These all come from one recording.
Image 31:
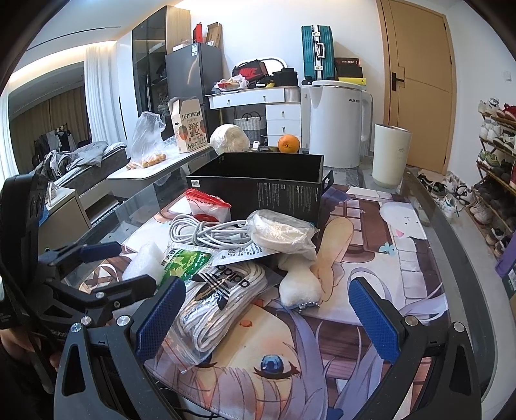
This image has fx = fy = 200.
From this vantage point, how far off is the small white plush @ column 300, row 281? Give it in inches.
roughly 6.5 inches
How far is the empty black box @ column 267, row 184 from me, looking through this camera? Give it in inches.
roughly 8.8 inches
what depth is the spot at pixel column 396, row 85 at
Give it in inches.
roughly 54.4 inches
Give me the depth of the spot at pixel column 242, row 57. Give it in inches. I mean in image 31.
roughly 68.5 inches
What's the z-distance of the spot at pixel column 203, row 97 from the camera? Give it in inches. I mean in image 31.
roughly 69.0 inches
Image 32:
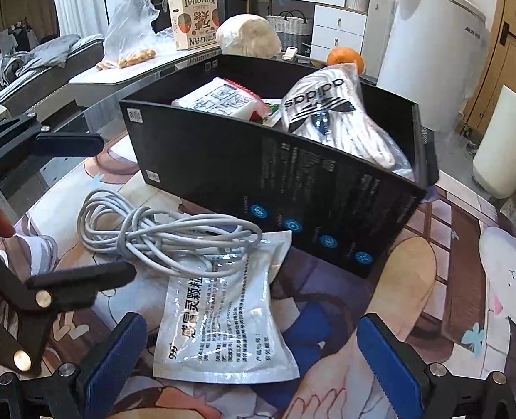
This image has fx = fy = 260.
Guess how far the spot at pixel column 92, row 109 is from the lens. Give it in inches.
roughly 12.7 inches
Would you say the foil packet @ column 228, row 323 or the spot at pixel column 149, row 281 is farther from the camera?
the spot at pixel column 149, row 281
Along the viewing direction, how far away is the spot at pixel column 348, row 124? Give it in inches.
roughly 5.3 inches
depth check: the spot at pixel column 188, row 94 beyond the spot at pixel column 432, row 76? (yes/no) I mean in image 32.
no
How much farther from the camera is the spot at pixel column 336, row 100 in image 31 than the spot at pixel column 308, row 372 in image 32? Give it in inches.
10.8 inches
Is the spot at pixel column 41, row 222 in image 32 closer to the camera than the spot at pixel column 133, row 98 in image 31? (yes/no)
yes
